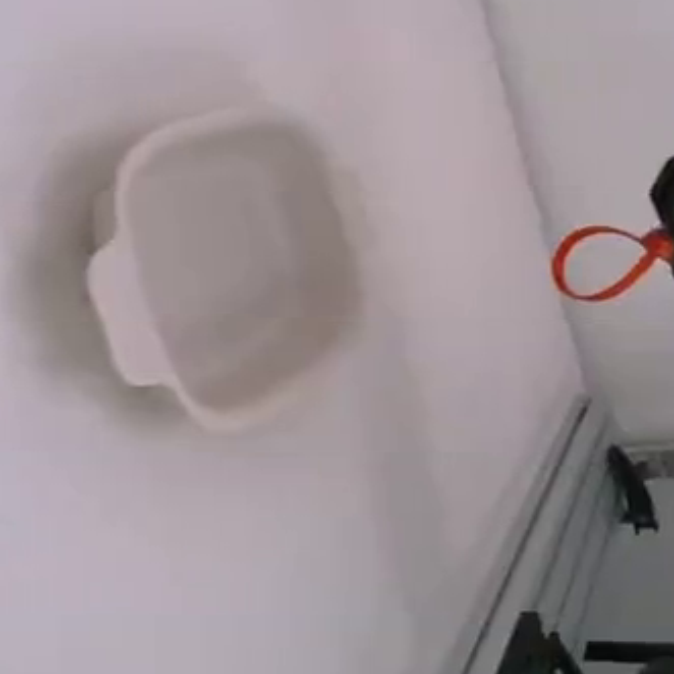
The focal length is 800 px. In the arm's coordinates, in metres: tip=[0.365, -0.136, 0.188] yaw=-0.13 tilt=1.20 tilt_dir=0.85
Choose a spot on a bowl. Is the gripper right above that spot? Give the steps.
Bowl: pixel (214, 267)
Going straight down, the gripper lands: left of the picture
Offset right in the picture ≈ 0.202 m
Offset up in the picture ≈ 0.171 m
Picture right, in the arm's axes = (cos(yaw), sin(yaw)) = (cos(-0.13), sin(-0.13)) = (0.992, -0.130)
Picture up, in the arm's axes = (-sin(yaw), cos(yaw)) = (0.130, 0.992)
Move = offset right · picture right + offset up · picture up = 0.202 · (0.992, -0.130) + 0.171 · (0.130, 0.992) = (0.223, 0.143) m
Goal = tip + move = (0.365, -0.136) + (0.223, 0.143) = (0.588, 0.007) m
Distance to move = √(0.223² + 0.143²) = 0.265 m
Lined up (within 0.02 m)? 0.265 ≥ 0.02, so no
